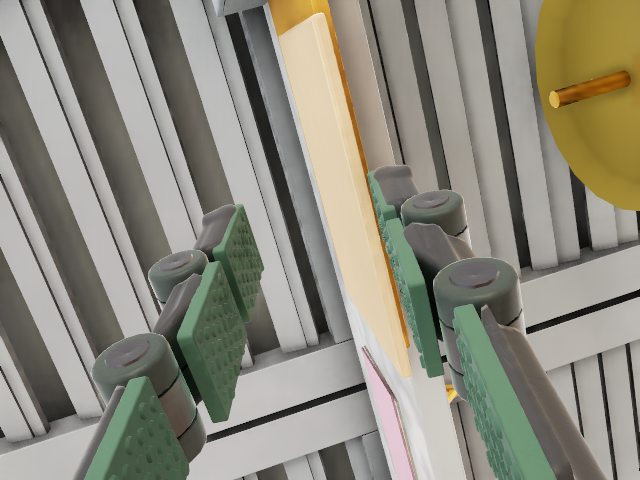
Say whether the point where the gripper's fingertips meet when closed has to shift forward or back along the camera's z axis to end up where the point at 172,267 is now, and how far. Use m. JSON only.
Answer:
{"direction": "back", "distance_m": 0.020}

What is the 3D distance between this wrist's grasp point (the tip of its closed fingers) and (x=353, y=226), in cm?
6.7

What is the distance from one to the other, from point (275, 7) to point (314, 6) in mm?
98

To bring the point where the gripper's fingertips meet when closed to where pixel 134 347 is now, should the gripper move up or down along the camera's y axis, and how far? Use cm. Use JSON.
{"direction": "down", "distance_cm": 1.9}

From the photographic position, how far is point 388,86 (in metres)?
0.44

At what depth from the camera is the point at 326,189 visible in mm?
280

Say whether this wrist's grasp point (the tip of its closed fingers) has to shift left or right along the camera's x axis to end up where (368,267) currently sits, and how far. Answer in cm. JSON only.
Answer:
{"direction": "right", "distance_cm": 2.1}

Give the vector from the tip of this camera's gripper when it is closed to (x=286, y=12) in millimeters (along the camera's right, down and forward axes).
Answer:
(-13, -107, 98)

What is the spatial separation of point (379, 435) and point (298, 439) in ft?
0.23

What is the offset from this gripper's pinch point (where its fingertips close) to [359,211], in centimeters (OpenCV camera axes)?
(1.6, -1.3, 4.2)

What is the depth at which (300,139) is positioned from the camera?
1.363ft

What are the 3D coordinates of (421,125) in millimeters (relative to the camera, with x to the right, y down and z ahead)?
(77, -87, 448)

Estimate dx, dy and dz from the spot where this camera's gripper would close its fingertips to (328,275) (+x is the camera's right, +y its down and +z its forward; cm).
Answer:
(0.8, 2.5, 28.7)

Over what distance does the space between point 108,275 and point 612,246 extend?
41.6 centimetres

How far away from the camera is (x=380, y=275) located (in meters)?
0.22

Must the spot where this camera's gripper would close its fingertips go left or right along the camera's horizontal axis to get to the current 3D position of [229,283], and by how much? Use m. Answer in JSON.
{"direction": "left", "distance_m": 0.023}

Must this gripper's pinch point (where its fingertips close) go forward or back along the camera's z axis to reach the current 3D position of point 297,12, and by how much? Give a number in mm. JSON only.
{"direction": "forward", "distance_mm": 71}

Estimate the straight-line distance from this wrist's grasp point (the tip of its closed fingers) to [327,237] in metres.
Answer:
0.27

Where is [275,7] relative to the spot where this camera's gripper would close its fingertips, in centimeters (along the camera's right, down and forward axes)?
(-2.1, -12.1, 12.7)

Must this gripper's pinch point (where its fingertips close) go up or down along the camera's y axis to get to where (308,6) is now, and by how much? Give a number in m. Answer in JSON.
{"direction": "up", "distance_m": 0.088}
